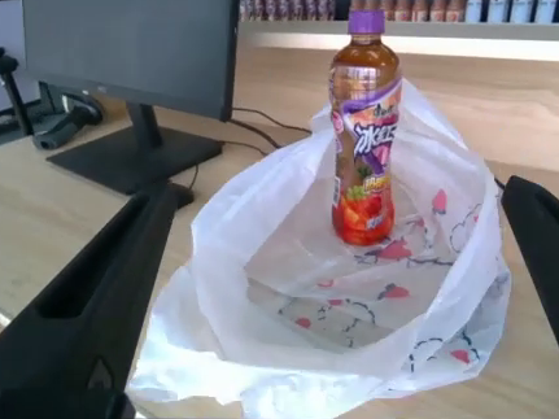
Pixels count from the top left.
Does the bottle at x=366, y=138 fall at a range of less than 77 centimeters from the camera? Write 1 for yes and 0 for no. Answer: 1
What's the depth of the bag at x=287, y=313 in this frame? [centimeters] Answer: 34.8 centimeters
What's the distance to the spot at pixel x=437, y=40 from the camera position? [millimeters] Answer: 442 millimeters
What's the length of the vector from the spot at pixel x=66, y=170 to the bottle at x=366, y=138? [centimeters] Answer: 50.4 centimeters
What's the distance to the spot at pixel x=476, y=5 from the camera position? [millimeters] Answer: 1618 millimeters
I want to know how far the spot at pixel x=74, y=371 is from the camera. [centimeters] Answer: 7.1 centimeters
